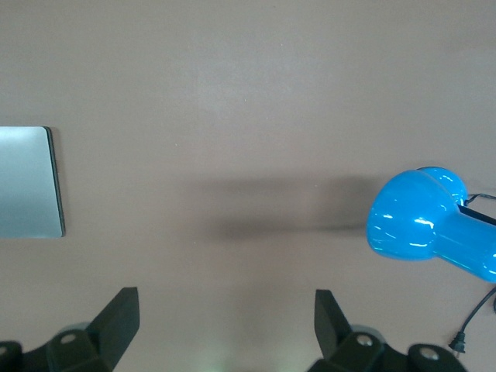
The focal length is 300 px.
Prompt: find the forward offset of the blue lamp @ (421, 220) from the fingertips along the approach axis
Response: 6.1in

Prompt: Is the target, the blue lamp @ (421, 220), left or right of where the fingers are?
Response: right

